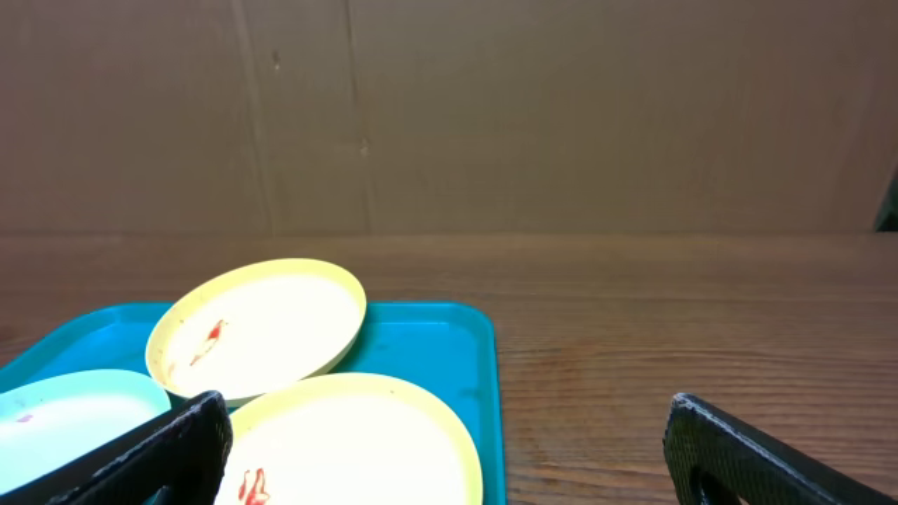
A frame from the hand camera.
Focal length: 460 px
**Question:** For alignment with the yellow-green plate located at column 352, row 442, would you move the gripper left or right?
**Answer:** Left

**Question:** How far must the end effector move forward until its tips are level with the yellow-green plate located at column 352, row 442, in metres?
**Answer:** About 0.154 metres

